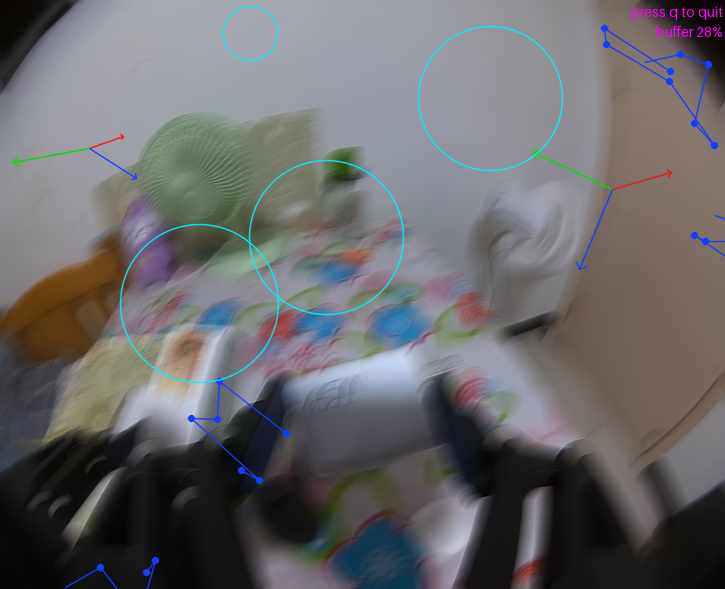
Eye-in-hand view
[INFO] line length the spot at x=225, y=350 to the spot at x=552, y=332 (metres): 1.513
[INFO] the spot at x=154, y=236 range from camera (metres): 0.483
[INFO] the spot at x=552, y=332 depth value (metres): 1.198
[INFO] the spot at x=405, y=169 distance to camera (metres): 0.637
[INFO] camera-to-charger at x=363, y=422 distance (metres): 0.101
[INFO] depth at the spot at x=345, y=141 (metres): 0.563
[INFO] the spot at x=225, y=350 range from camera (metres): 0.121
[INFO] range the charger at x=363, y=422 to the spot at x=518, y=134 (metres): 0.893
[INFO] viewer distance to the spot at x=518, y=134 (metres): 0.610
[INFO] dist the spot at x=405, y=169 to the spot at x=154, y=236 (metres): 0.625
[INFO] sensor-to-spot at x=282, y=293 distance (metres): 0.453
